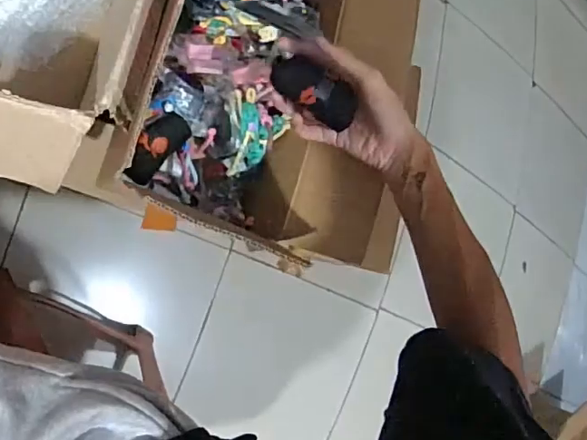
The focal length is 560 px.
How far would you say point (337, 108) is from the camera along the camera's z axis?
503mm

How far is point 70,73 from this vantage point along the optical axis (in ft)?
1.898

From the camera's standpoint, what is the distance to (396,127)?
514 mm

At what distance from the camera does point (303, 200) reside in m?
0.587

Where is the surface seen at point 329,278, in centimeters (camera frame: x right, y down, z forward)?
(8.0, 12.2, 121.5)

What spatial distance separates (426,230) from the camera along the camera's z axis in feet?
1.590

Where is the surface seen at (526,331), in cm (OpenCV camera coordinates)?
(74.3, 29.9, 159.0)

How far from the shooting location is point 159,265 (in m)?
1.592

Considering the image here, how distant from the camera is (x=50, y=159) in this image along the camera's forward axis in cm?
43.6

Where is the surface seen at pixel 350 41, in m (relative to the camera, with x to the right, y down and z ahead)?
(0.074, -0.190, 0.592)

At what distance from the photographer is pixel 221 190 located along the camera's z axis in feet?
2.106

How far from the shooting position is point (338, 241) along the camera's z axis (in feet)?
1.944
